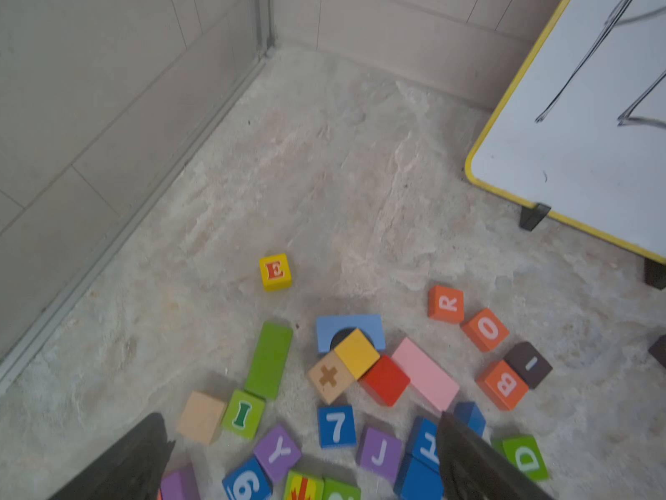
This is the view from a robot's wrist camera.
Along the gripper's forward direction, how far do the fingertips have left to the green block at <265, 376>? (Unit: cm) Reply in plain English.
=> The approach-axis offset between the TCP and the green block at <265, 376> is 11.3 cm.
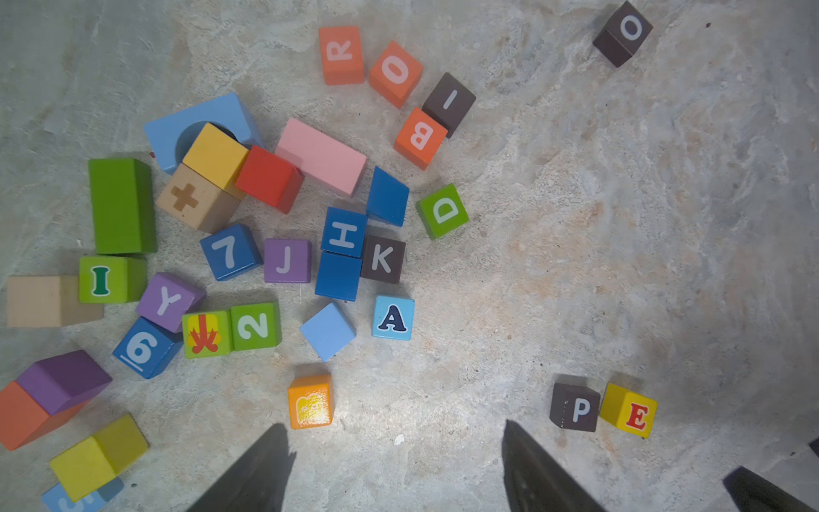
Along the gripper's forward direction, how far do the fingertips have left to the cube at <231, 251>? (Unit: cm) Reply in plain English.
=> The approach-axis offset between the TCP and the cube at <231, 251> is 11.8 cm.
